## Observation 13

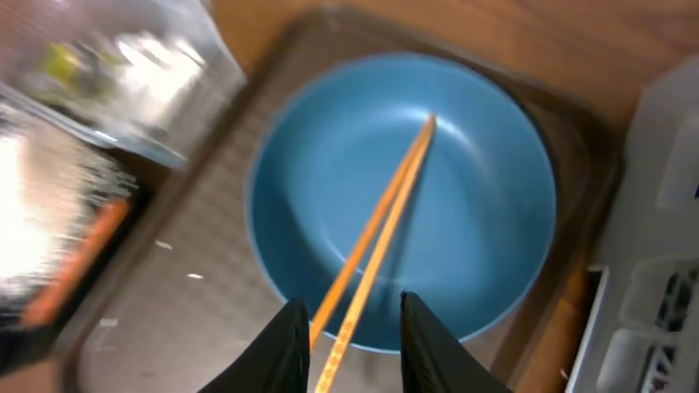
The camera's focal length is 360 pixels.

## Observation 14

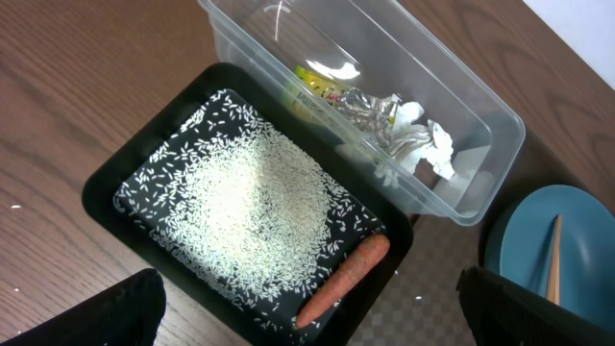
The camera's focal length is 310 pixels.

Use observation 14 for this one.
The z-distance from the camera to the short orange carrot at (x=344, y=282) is 12 in.
